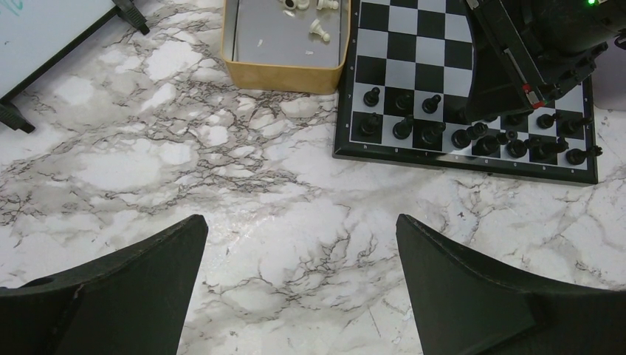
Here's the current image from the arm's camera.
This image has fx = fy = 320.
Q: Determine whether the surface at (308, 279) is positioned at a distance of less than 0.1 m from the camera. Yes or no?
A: no
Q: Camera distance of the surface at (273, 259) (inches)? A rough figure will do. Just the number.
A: 12
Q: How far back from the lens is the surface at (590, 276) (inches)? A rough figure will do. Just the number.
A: 13
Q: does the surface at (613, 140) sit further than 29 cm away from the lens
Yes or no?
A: yes
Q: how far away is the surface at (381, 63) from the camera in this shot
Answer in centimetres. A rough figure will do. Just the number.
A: 34
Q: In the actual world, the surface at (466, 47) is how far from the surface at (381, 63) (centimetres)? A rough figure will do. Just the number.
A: 10
